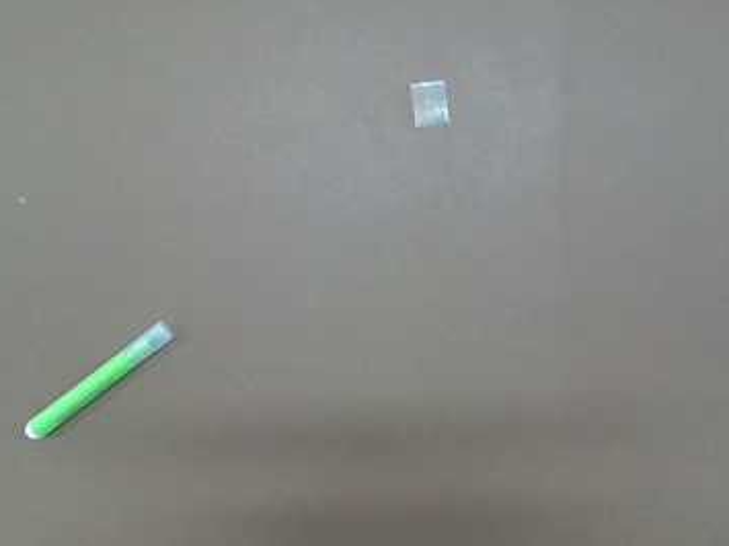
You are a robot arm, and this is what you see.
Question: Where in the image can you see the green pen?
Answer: x=97, y=382

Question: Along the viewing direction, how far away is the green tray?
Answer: no green tray in view

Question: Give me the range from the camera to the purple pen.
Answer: can't see any purple pen

